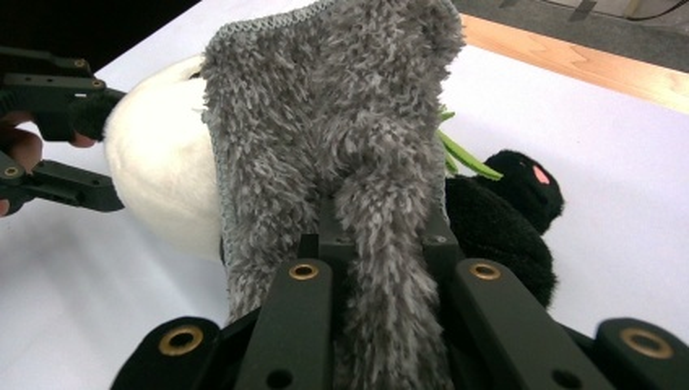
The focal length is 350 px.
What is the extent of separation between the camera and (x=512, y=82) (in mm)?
299

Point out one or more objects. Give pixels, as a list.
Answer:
- black paw (509, 212)

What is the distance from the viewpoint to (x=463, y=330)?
6.9cm

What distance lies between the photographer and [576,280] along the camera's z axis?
208mm

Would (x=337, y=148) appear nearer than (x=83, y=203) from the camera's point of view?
Yes

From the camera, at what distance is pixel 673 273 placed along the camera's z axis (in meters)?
0.200

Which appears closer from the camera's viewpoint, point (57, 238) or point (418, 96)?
point (418, 96)

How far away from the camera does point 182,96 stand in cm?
16.3

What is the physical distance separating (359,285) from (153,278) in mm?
243

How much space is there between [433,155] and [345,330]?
1.83 inches

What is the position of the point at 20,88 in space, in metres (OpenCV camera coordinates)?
(-0.183, -0.060, 0.198)

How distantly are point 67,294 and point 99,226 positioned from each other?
5.9cm

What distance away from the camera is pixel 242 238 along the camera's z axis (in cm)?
9.8

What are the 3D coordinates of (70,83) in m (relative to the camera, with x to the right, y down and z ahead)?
(-0.163, -0.066, 0.209)

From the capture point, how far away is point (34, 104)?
0.206 m

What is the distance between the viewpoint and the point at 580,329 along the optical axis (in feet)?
0.638

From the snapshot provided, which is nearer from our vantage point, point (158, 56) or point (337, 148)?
point (337, 148)

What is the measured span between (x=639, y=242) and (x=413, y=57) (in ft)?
0.692
